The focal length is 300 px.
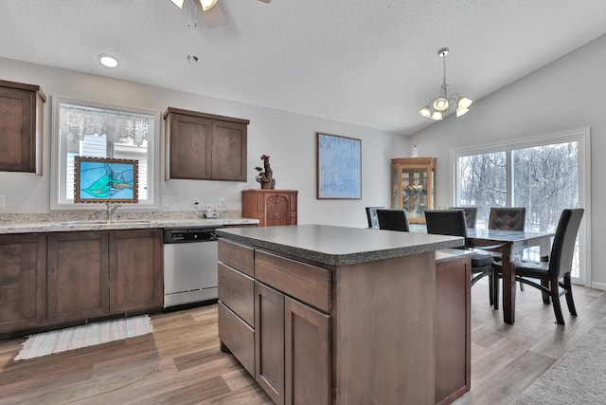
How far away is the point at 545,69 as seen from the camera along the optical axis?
426 cm

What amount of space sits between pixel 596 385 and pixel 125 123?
4.64 m

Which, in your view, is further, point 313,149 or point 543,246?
point 313,149

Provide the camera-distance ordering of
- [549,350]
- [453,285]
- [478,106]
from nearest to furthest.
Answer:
1. [453,285]
2. [549,350]
3. [478,106]

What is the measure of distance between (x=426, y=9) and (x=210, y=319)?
3.66 meters

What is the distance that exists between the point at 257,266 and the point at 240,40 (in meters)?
2.44

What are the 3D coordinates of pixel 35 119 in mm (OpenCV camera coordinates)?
(-2454, -764, 2791)

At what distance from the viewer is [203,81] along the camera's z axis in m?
3.64

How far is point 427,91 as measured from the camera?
4.53m

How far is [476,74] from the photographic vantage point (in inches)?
166

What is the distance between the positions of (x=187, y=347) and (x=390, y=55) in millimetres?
3671

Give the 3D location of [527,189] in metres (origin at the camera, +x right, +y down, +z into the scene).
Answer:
(3.34, -0.20, 4.52)

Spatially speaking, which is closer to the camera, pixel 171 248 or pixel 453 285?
pixel 453 285

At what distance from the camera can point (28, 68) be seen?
9.91 feet

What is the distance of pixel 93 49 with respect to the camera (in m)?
2.94

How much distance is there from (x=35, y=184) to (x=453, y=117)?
6.06 m

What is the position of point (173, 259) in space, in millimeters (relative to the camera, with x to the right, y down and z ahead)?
(-1333, 586, 3139)

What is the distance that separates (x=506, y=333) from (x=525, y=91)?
369 cm

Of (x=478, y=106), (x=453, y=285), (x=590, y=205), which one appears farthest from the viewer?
(x=478, y=106)

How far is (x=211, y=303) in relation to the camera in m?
3.40

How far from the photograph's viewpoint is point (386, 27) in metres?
3.12

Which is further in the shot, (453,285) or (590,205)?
(590,205)

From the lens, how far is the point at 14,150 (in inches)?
106
